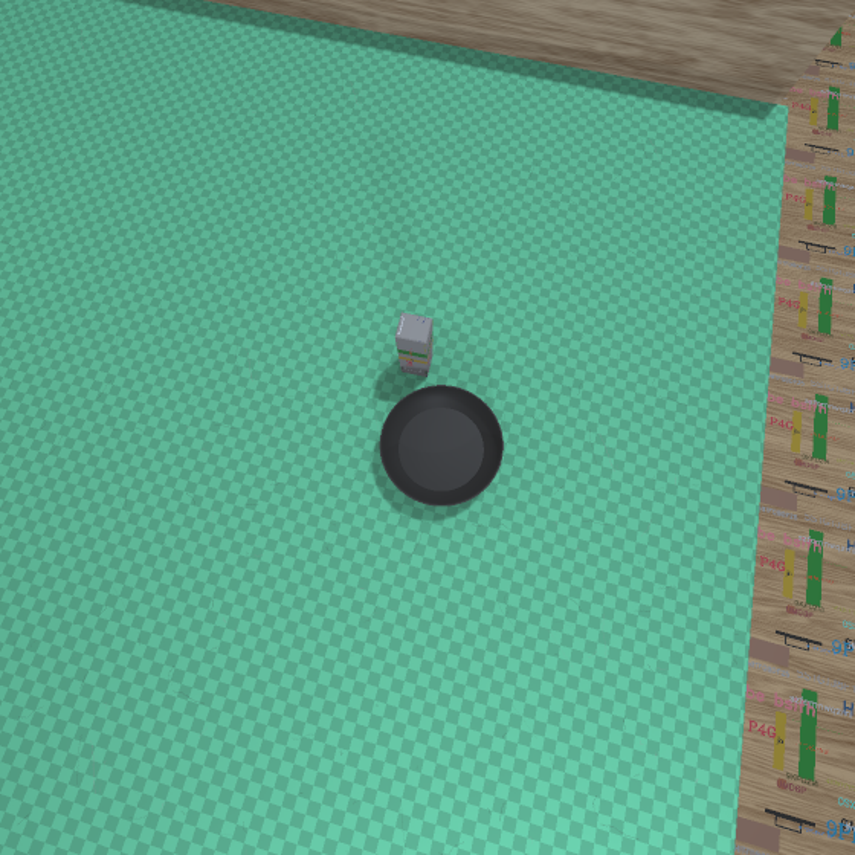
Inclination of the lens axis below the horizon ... 76 degrees
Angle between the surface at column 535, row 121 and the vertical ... 90 degrees
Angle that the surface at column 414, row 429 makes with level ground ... 1 degree
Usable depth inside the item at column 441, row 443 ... 2 centimetres
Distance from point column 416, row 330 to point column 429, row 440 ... 10 centimetres
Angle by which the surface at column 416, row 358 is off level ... 90 degrees
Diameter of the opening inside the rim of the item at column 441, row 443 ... 10 centimetres
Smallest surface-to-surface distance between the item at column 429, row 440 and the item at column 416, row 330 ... 2 centimetres
